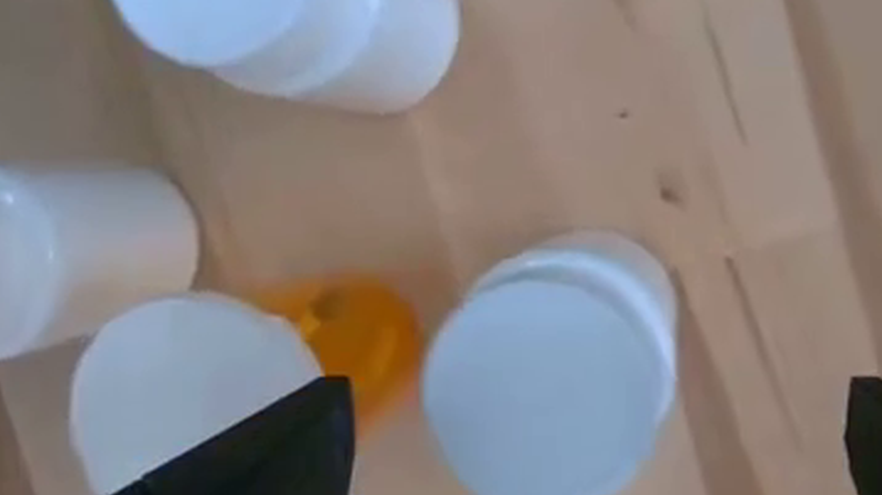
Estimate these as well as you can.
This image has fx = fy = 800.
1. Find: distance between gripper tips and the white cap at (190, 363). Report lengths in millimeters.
70 mm
